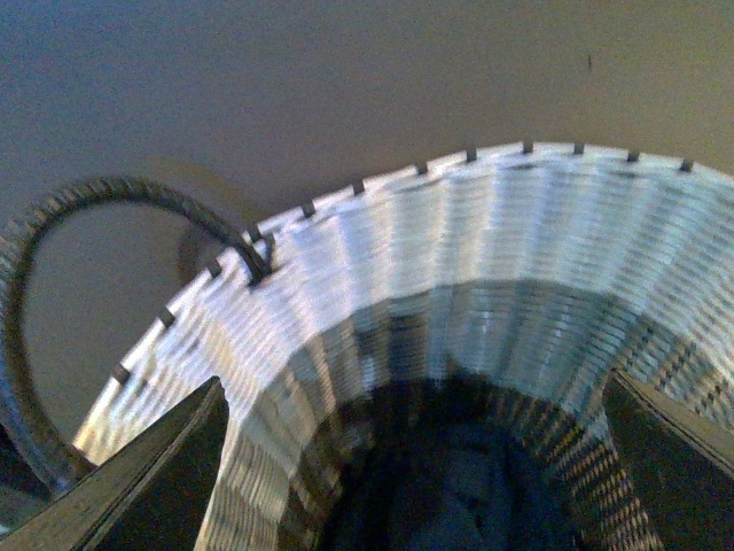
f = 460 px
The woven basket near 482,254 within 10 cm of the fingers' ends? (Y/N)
N
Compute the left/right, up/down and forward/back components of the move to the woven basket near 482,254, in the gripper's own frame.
7.8 cm right / 8.6 cm down / 23.5 cm forward
